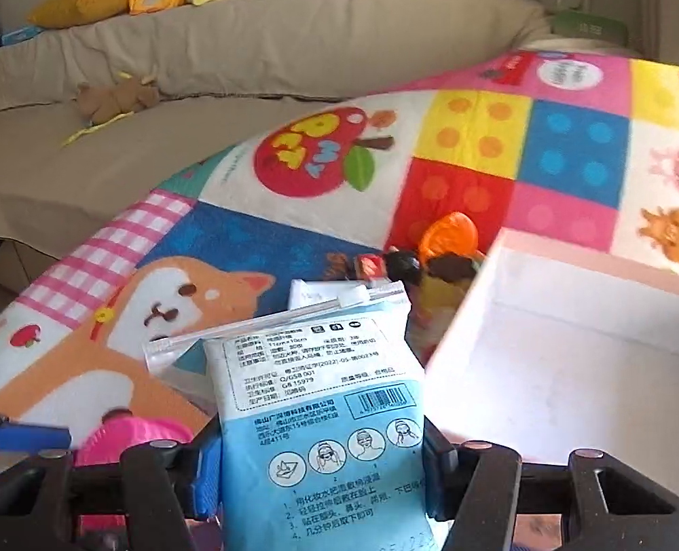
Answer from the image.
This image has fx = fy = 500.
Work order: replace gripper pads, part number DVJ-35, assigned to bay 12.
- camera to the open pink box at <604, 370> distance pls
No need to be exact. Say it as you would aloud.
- thirty-one centimetres
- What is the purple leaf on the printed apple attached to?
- The leaf on the printed apple is green, not purple, and it is attached to the apple's brown stem.
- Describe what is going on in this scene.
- A black gripper is holding a blue and white plastic packet printed with Chinese text and small face diagrams. Behind it, a colourful cloth with cartoon patterns is spread out, with a box and some small items on it. A couch with a few soft things on it is in the background.
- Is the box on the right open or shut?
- Open
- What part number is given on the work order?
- DVJ-35
